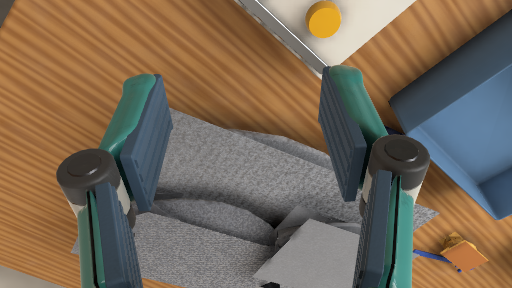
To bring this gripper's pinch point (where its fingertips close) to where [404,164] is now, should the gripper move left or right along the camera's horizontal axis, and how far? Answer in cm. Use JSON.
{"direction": "right", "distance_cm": 4.2}

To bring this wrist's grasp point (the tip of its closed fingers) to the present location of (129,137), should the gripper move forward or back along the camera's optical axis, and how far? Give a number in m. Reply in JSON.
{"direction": "back", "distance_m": 0.026}

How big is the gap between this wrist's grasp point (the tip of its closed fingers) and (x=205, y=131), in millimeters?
474

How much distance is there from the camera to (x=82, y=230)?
0.095 metres

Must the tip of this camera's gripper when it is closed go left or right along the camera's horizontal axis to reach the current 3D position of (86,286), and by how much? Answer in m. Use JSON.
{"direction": "left", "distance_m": 0.033}

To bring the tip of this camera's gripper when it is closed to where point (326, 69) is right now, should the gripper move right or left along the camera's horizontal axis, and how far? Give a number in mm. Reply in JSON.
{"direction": "right", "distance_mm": 29}

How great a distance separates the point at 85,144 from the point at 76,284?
1.790 ft

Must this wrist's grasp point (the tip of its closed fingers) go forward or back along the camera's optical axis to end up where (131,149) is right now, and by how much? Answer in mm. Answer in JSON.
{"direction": "back", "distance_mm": 30}

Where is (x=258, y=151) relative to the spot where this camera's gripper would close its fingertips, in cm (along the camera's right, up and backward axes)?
(0.8, -2.2, -49.9)

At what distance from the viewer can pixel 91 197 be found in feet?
0.307

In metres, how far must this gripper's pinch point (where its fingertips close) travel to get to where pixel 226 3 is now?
0.471

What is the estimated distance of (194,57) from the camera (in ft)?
2.027

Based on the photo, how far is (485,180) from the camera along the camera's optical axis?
2.695ft

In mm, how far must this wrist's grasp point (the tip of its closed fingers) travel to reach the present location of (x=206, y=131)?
474

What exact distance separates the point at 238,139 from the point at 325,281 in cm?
34.4

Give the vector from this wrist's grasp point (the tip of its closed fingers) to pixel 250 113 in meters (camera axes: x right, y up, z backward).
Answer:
(-0.006, 0.046, -0.559)

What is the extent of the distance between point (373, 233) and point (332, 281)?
0.718 metres

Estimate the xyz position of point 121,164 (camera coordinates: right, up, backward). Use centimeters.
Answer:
(-4.0, -0.6, -11.2)

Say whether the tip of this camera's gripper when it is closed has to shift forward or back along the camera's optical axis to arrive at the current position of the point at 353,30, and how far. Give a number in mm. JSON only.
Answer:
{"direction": "forward", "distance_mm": 397}

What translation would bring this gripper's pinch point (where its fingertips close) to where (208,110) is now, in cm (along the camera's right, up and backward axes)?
(-8.2, 5.0, -55.2)
